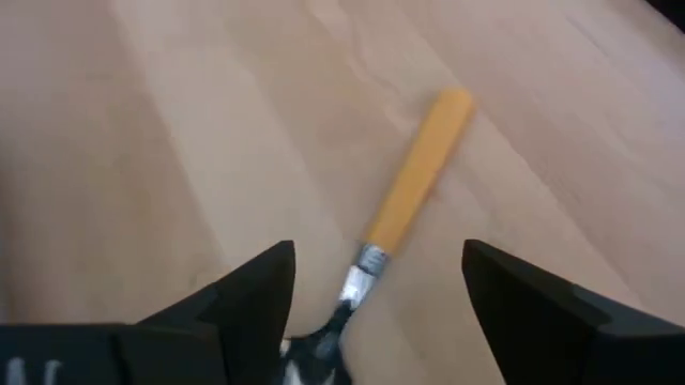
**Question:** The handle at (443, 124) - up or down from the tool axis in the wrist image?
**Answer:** Up.

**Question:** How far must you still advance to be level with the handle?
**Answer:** About 7.3cm.

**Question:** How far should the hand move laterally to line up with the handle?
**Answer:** 3.7cm right.

